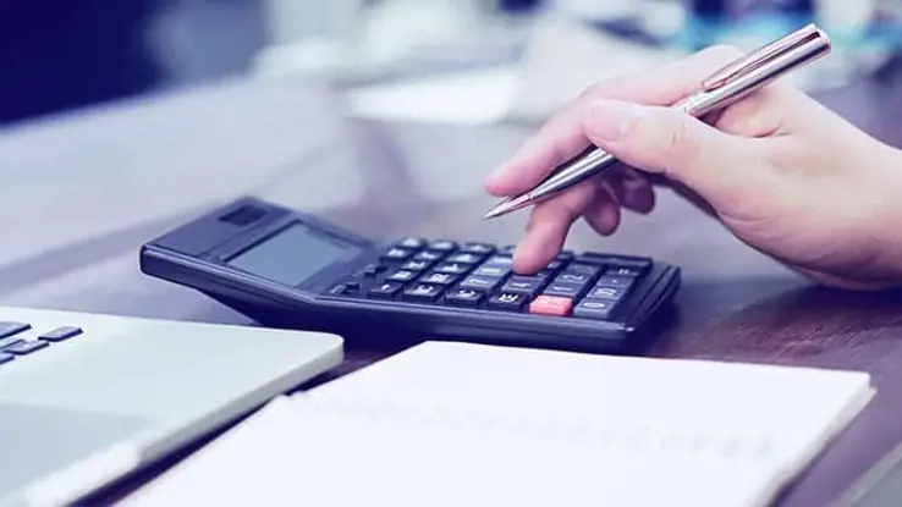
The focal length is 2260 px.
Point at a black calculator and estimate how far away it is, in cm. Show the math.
Position in the image: (411, 281)
Edge pixels: (143, 252), (664, 310)
Apparent size = sqrt((664 - 143)**2 + (310 - 252)**2) = 524 px
Actual size ~ 17.2 cm
Distance from the camera = focal length * actual size / apparent size = 2260 * 17.2 / 524 = 74.2 cm
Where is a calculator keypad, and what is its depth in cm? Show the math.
Position in the image: (496, 280)
Edge pixels: (333, 287), (633, 285)
Apparent size = sqrt((633 - 333)**2 + (287 - 285)**2) = 300 px
Actual size ~ 9.8 cm
Distance from the camera = focal length * actual size / apparent size = 2260 * 9.8 / 300 = 73.8 cm
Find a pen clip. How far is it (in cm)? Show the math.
Position in the image: (762, 56)
Edge pixels: (702, 87), (819, 28)
Apparent size = sqrt((819 - 702)**2 + (87 - 28)**2) = 131 px
Actual size ~ 4.3 cm
Distance from the camera = focal length * actual size / apparent size = 2260 * 4.3 / 131 = 74.2 cm
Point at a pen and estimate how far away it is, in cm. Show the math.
Position in the image: (692, 105)
Edge pixels: (484, 218), (824, 34)
Apparent size = sqrt((824 - 484)**2 + (218 - 34)**2) = 387 px
Actual size ~ 12.8 cm
Distance from the camera = focal length * actual size / apparent size = 2260 * 12.8 / 387 = 74.7 cm
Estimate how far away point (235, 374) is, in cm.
66.2
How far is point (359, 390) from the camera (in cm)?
65.9
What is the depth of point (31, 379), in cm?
66.8
